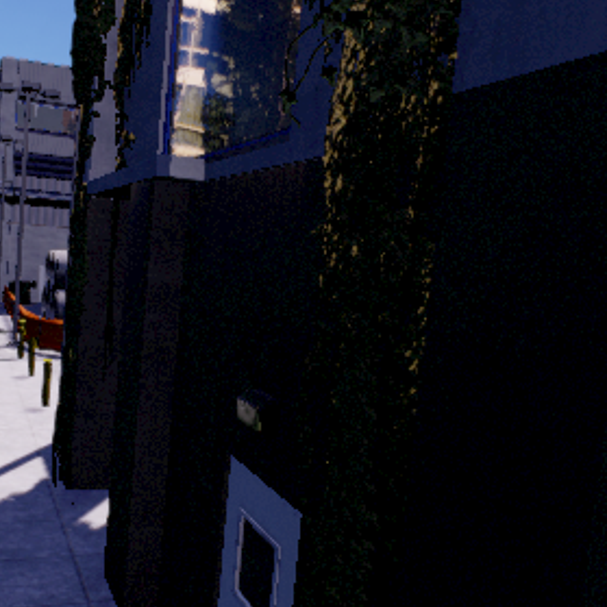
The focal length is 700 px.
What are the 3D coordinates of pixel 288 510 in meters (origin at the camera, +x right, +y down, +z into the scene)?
(-0.15, 1.55, 5.24)

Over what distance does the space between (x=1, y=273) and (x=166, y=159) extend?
38.8 m

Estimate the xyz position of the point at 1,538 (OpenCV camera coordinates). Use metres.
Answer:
(-4.25, 3.28, 9.13)

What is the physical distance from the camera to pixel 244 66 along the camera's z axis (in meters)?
6.71

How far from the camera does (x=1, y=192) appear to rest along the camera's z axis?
1575 inches

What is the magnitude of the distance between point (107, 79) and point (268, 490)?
314 inches

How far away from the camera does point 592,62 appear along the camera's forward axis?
93.2 inches

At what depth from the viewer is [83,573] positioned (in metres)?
8.51

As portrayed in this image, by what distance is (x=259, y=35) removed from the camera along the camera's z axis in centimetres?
641

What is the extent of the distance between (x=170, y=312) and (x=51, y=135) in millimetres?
39192

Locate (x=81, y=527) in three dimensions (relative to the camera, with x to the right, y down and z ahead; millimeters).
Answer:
(-3327, 3320, 9868)

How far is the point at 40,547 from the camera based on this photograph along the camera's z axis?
904cm

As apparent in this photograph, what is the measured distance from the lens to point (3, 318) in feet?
108

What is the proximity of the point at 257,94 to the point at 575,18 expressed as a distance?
4.27m

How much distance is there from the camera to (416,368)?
3604mm

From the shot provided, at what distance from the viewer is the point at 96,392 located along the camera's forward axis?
37.2 ft
